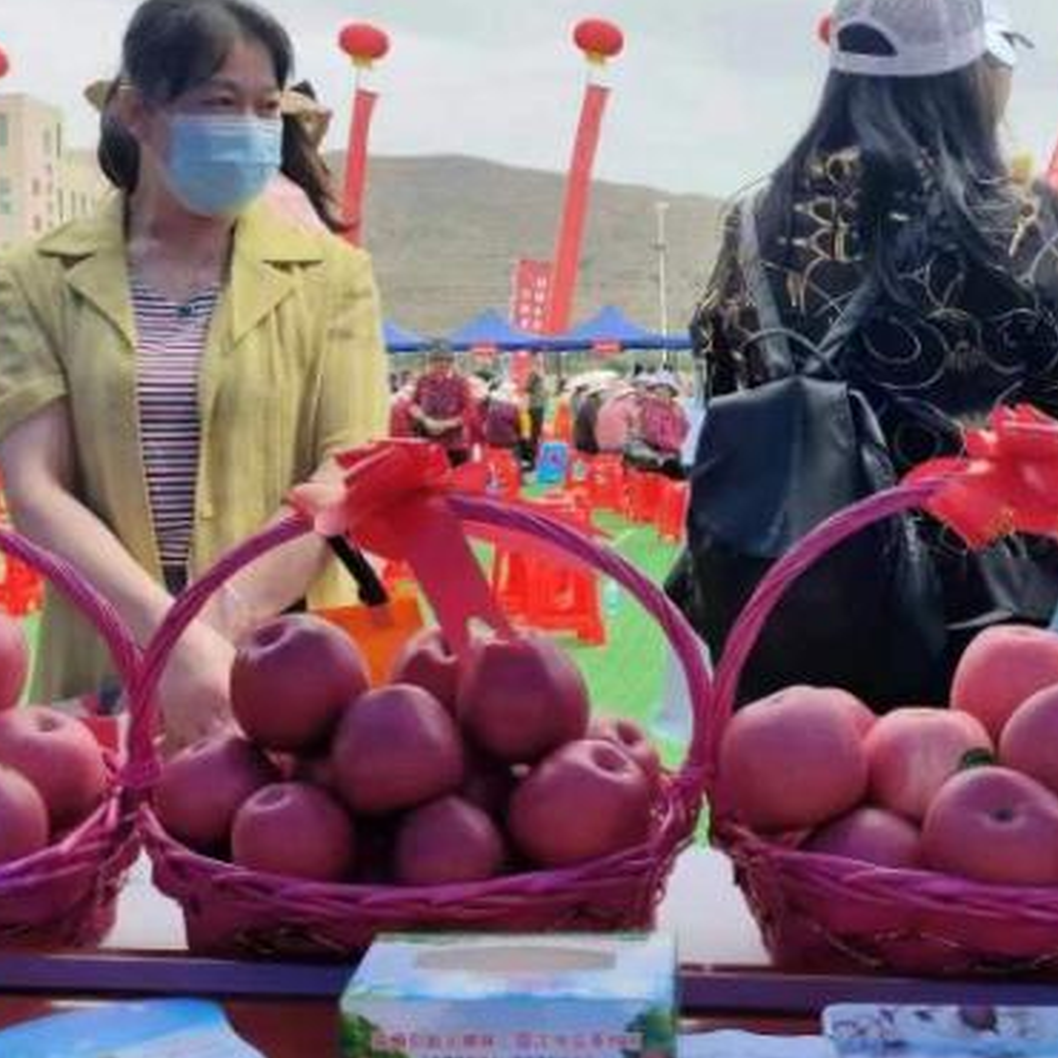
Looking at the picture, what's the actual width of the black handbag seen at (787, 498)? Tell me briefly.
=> Close to 0.24 m.
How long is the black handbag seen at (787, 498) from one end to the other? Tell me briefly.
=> around 0.50 m
